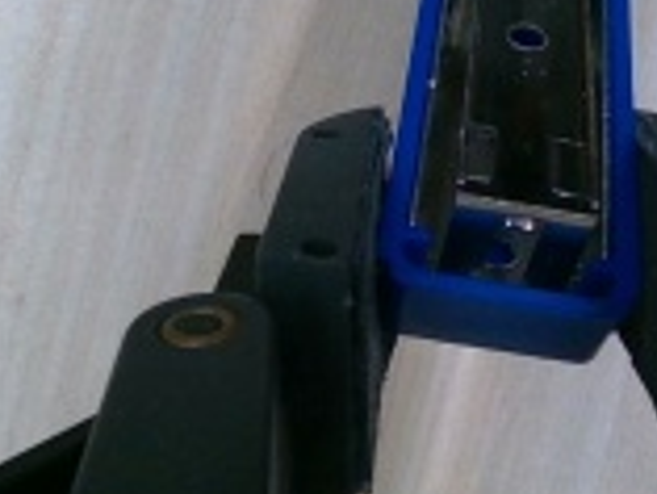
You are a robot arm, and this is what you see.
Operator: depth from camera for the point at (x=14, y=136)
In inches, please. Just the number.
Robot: 6.7
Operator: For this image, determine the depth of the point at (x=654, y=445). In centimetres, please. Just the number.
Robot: 15.9
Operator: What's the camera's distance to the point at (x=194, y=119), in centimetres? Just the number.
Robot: 16.9
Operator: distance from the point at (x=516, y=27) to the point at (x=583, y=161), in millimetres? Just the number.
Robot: 19
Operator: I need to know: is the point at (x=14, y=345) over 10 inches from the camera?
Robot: No.
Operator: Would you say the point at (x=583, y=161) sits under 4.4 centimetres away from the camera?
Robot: No.
